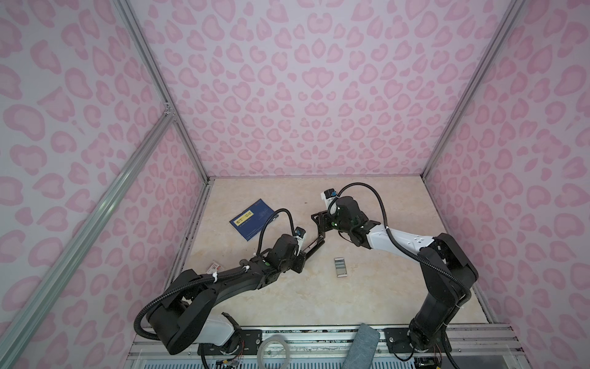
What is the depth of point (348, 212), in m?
0.71
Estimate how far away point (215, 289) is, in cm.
46.8
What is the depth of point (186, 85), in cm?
89.2
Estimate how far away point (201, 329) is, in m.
0.46
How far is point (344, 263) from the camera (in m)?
0.92
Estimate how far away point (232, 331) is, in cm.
63.5
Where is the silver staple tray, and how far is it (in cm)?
(340, 265), 91.5 cm
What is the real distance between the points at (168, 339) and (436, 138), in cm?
122.9
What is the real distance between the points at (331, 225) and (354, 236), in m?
0.12
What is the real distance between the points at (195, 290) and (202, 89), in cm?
77.0
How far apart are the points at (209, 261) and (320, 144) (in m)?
0.72
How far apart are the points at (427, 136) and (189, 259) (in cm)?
119.4
